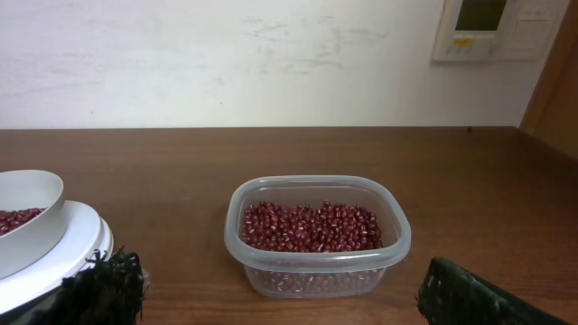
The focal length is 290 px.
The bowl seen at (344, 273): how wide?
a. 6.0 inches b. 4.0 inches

a

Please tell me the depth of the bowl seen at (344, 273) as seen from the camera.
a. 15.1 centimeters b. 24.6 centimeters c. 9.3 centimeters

b

